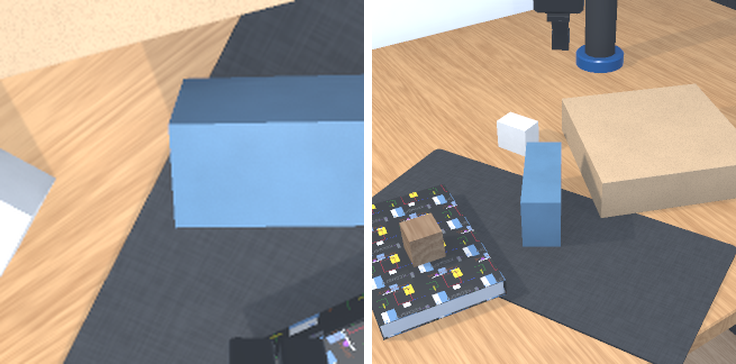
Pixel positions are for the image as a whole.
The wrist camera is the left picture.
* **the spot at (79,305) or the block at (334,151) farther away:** the spot at (79,305)
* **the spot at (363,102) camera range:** 28.6 centimeters
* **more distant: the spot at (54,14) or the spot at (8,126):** the spot at (8,126)
